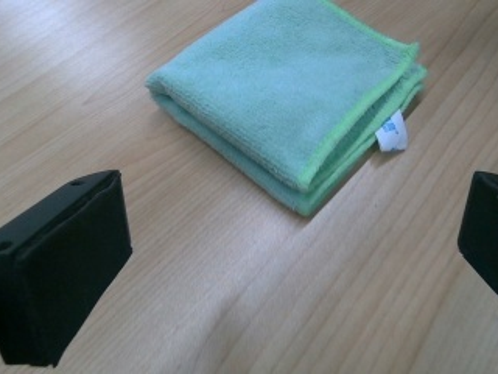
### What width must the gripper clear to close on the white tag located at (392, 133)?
About 1.6 centimetres

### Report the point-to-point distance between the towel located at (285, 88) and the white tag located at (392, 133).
About 6.4 centimetres

